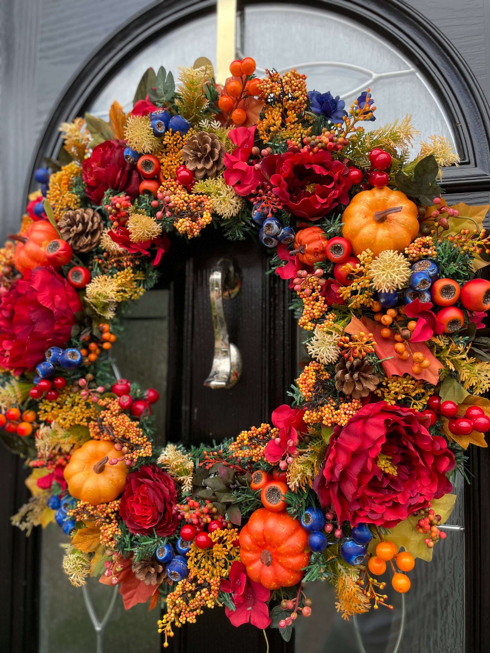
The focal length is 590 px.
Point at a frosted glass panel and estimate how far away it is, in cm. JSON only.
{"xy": [302, 51], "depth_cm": 80.4}
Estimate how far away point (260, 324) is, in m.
0.76
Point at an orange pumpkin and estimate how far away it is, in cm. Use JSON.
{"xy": [273, 548], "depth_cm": 61.3}
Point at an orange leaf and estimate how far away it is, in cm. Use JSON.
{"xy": [389, 351], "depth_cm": 61.2}
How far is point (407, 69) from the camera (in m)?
0.75
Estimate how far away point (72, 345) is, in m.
0.75
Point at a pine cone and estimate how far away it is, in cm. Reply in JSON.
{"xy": [204, 154], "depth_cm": 68.2}
